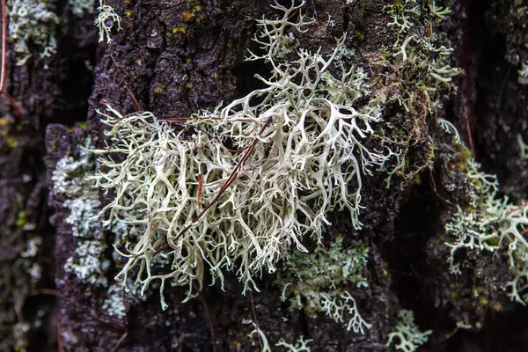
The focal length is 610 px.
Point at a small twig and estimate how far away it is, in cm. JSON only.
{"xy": [223, 188], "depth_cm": 19.7}
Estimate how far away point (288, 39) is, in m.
0.207
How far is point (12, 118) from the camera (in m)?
0.257
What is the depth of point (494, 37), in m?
0.241
